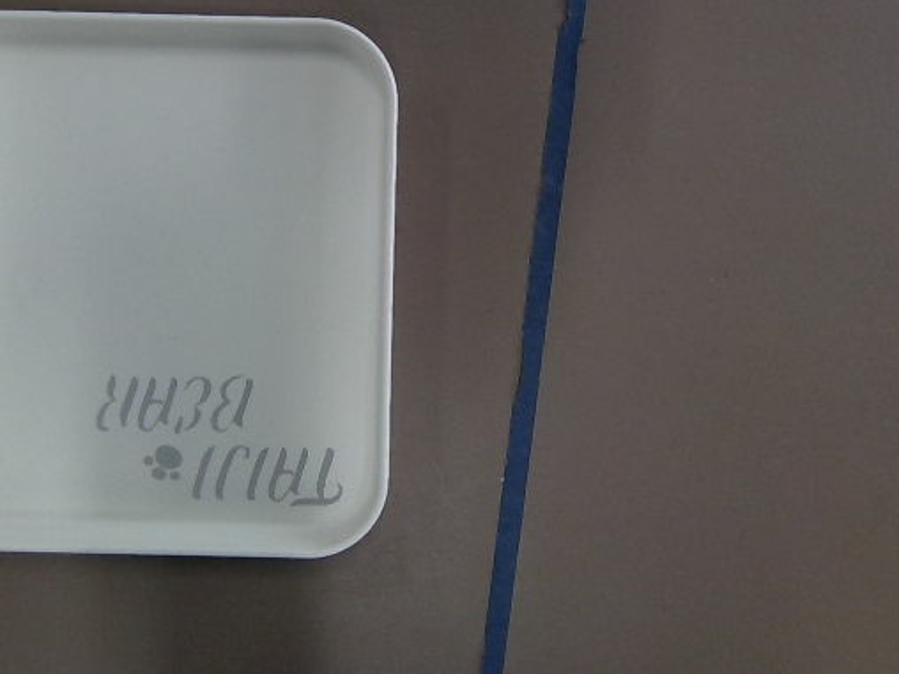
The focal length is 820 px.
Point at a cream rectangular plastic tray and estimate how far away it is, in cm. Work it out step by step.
Location: (110, 223)
Endpoints: (102, 550), (114, 14)
Size in pixels = √((114 − 102)² + (550 − 14)²) = 536 px
Real size ≈ 22.6 cm
Distance from the camera = focal length × real size ÷ size in pixels = 820 × 22.6 ÷ 536 = 34.6 cm
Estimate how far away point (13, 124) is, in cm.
34.3
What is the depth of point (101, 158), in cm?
34.5
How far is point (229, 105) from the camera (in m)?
0.344
